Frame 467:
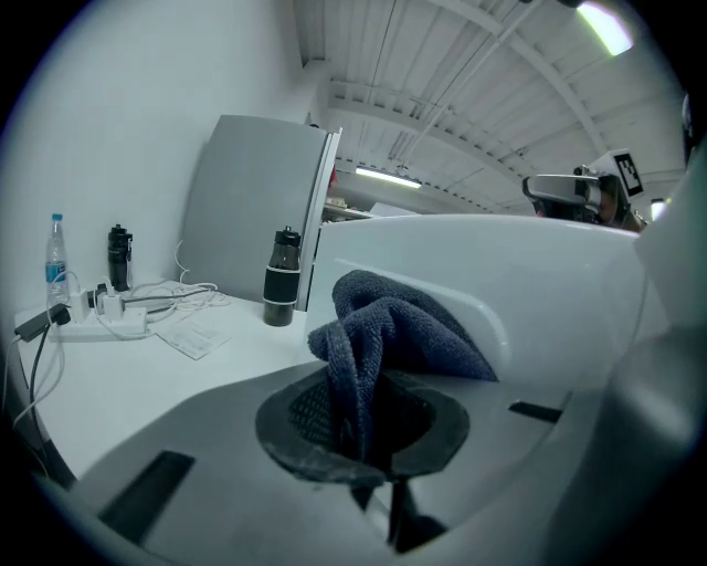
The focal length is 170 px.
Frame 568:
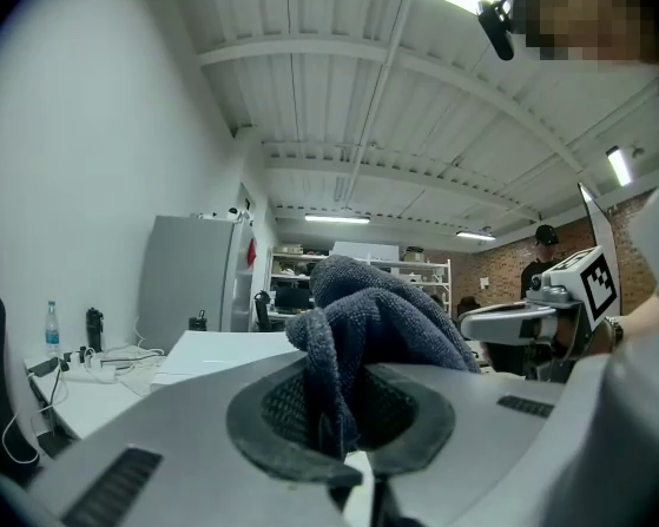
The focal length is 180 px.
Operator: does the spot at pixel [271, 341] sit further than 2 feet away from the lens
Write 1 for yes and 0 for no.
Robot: 0
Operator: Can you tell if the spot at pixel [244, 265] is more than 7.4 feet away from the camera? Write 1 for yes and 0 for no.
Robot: 0
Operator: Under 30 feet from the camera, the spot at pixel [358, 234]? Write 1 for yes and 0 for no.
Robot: 1
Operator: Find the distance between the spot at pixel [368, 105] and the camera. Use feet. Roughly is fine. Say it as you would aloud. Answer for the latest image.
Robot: Five feet
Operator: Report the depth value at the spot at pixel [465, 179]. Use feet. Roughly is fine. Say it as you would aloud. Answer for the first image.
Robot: Eight feet
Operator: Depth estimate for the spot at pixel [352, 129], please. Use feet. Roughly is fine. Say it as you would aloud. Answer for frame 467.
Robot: Seven feet
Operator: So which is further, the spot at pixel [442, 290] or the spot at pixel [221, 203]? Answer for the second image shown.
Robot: The spot at pixel [442, 290]
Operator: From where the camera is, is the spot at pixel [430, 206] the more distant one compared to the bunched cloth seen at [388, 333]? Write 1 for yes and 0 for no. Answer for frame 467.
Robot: 1
